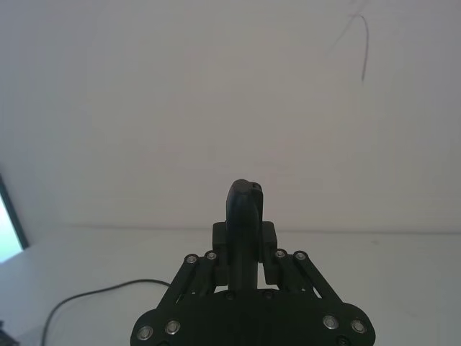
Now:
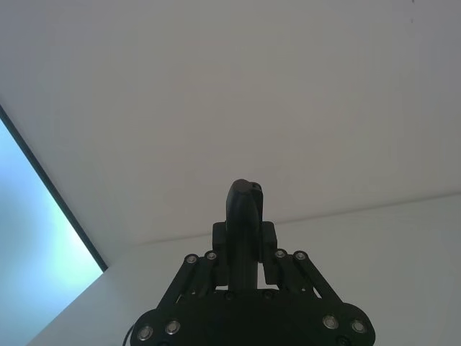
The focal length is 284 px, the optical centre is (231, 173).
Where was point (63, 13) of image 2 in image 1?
out of view
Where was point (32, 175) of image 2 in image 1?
out of view
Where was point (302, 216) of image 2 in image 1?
hidden
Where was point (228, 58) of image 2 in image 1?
[203, 67]
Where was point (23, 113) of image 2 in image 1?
out of view
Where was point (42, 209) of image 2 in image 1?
out of view
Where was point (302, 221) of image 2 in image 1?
hidden
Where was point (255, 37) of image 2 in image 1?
[230, 58]
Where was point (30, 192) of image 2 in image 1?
out of view
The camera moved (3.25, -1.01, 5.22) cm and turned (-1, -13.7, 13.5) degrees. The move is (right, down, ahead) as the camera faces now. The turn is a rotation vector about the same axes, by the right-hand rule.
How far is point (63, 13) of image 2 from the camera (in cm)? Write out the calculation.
Match in image 1: out of view, so can't triangulate
Estimated depth ≈ 53.2 cm
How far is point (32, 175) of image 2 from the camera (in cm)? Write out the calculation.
Match in image 1: out of view, so can't triangulate
Estimated depth ≈ 73.4 cm
